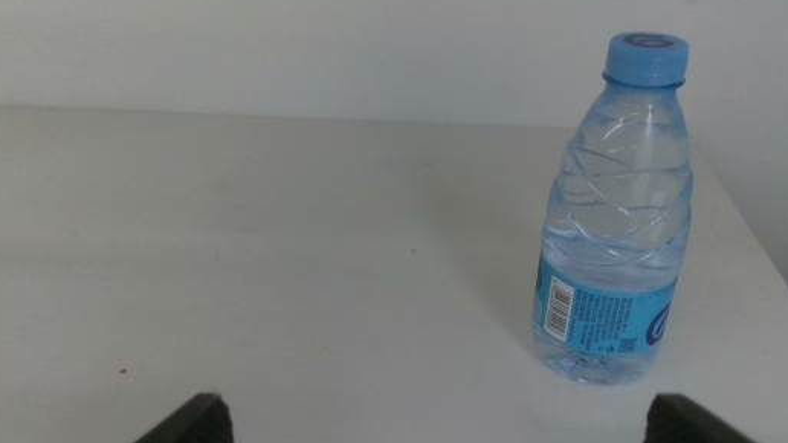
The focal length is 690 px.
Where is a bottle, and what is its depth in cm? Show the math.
Pixel: (616, 223)
Edges: (585, 380), (654, 34)
Apparent size = √((654 - 585)² + (380 - 34)²) = 353 px
Physical size ≈ 16.2 cm
Depth = focal length · physical size / apparent size = 690 · 16.2 / 353 = 31.7 cm
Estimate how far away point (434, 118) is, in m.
0.634
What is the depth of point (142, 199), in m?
0.501
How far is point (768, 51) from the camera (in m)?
0.580
